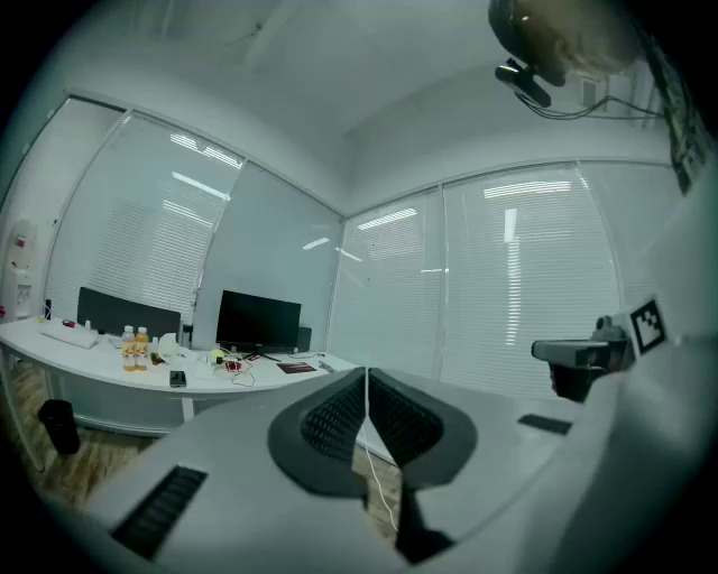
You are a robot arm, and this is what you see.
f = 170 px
depth of the point at <223, 200>: 1.06 m
the monitor at pixel <258, 323> range from camera: 1.14 m
the point at <348, 133> depth (from camera): 2.13 m
